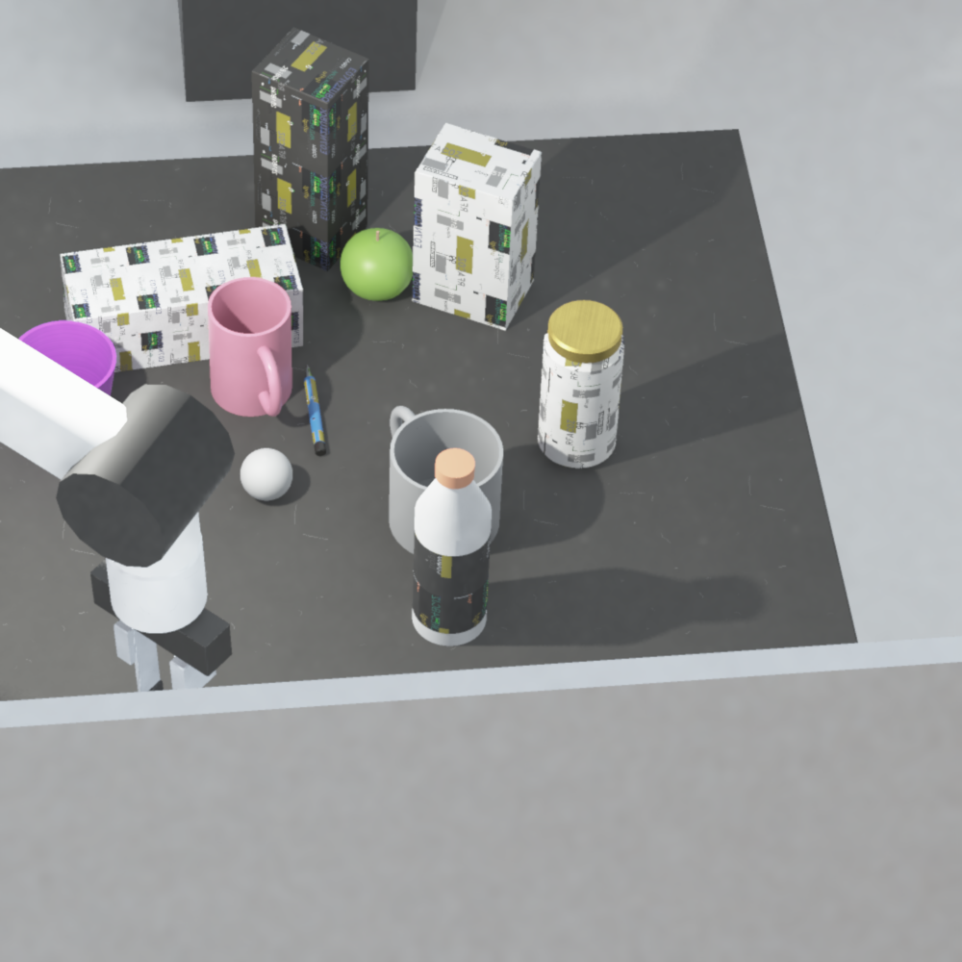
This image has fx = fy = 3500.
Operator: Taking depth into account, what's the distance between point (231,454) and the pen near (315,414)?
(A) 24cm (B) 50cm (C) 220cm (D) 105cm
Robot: B
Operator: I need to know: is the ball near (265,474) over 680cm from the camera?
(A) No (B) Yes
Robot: A
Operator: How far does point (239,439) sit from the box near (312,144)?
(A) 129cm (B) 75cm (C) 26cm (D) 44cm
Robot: C
